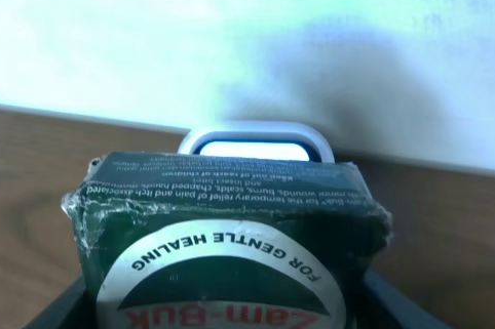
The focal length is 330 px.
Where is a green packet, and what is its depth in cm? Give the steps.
Position in the image: (229, 244)
Opposite edges: (79, 253), (375, 253)
Size in the image = 375 - 79 = 296 px
True size: about 5.8 cm
Depth = focal length * true size / size in the image = 330 * 5.8 / 296 = 6.5 cm
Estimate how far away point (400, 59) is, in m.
0.171
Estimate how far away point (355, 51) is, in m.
0.171
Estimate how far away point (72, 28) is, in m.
0.196
